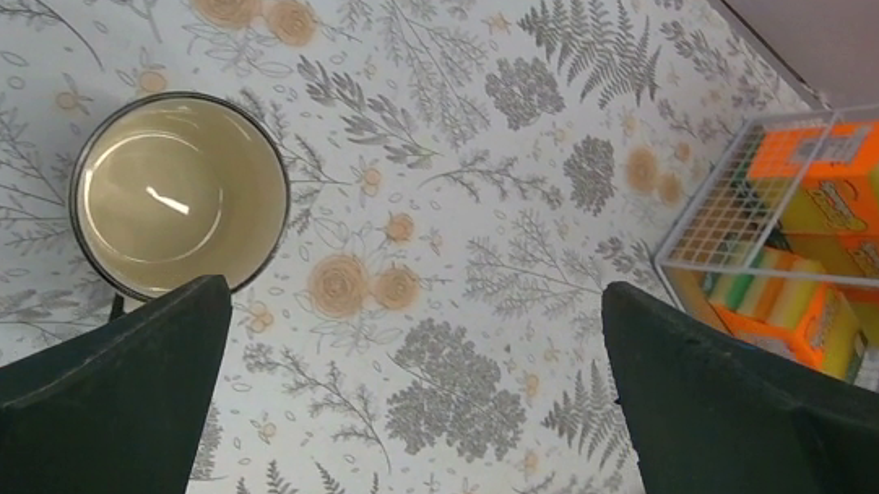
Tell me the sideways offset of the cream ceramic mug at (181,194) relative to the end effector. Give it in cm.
12.7 cm to the left

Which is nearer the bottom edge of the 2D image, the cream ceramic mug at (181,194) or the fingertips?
the fingertips

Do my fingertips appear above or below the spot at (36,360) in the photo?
above

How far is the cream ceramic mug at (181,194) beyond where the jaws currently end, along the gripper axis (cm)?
about 14.4 cm

